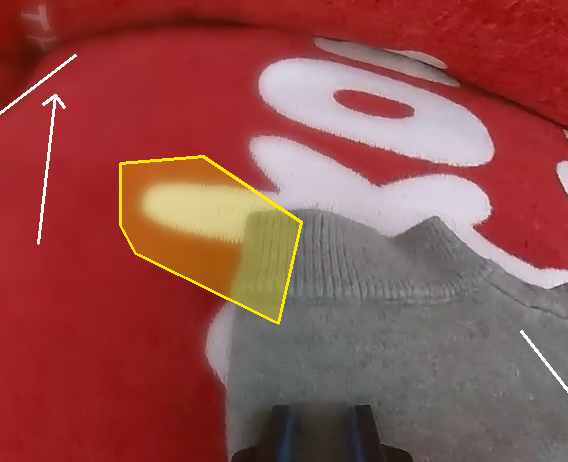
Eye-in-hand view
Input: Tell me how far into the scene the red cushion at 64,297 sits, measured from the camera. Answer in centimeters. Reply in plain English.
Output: Measured from the camera, the red cushion at 64,297 is 14.5 cm away.
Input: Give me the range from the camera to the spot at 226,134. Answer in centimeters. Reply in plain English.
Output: The picture puts the spot at 226,134 at a depth of 18.9 cm.
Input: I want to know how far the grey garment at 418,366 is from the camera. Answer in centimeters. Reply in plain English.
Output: The z-distance from the camera to the grey garment at 418,366 is 12.5 cm.
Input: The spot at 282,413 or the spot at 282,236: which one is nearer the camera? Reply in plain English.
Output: Looking at the spot at 282,413 and the spot at 282,236, the camera sits closer to the spot at 282,413.
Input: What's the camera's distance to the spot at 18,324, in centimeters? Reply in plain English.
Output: The distance between the camera and the spot at 18,324 comes out to 13.8 cm.
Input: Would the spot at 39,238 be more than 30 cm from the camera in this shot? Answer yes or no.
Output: no
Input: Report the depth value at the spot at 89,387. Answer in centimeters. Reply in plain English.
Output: The depth at the spot at 89,387 is 12.9 cm.
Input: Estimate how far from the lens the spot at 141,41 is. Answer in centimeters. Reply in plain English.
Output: From the viewpoint of this photo, the spot at 141,41 is 21.5 cm away.
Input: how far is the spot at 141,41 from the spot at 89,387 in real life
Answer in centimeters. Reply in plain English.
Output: Taking depth into account, the spot at 89,387 and the spot at 141,41 are 20.0 cm apart.
